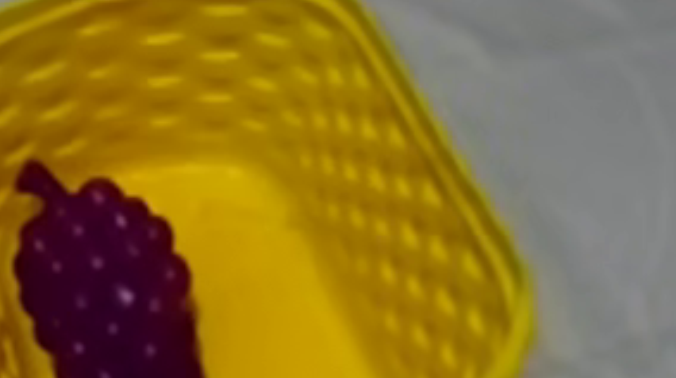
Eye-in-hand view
Q1. Which one is more in the foreground, the spot at pixel column 405, row 343 or the spot at pixel column 660, row 27?
A1. spot at pixel column 405, row 343

Q2. Find the depth of the spot at pixel column 567, row 158. I need it in inches. Leave out the unit.
A2. 17.2

Q3. Is the spot at pixel column 608, row 143 at a shallower depth than the spot at pixel column 379, row 129?
A3. No

Q4. What distance is the spot at pixel column 470, row 77 from the camera at? I need it in inches. Leave out the unit.
A4. 18.2

Q5. Guess how far the spot at pixel column 205, row 234 is from the lens. I need it in inches. Leave out the unit.
A5. 15.6

